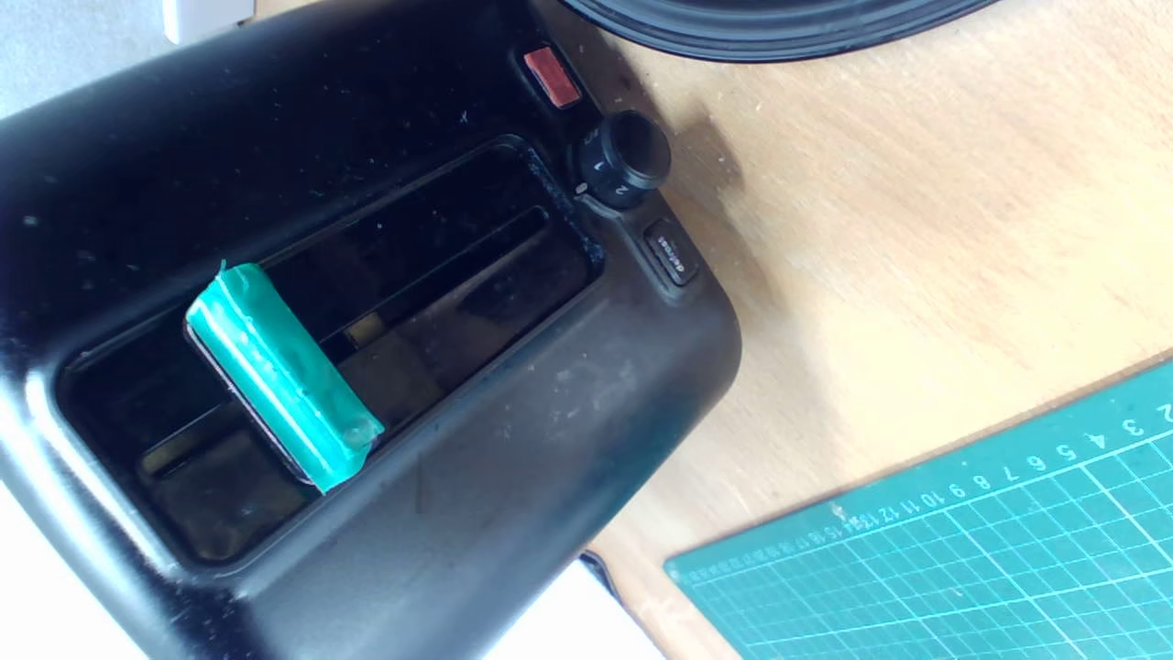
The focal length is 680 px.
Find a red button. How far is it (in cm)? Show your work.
Position in the image: (552, 76)
Endpoints: (534, 50), (571, 104)
Span in pixels = √((571 - 534)² + (104 - 50)²) = 65 px
Real span ≈ 2.3 cm
Distance from the camera = focal length · real span / span in pixels = 680 · 2.3 / 65 = 24.1 cm
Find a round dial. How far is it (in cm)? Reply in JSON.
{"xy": [628, 159], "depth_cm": 23.5}
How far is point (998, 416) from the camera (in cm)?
25.0
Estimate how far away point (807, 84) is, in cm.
23.7
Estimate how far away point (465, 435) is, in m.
0.20
